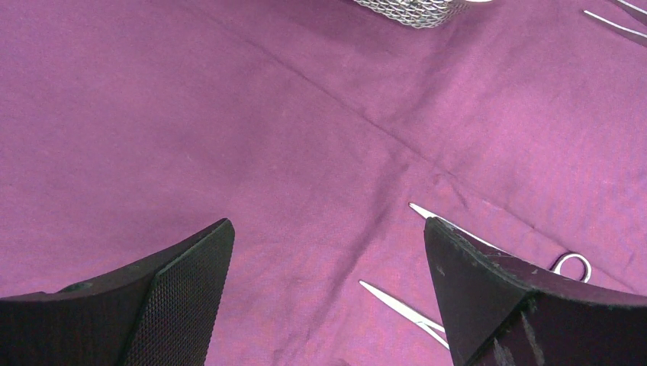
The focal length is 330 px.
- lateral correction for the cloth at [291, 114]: left 26 millimeters
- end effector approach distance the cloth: 100 millimeters
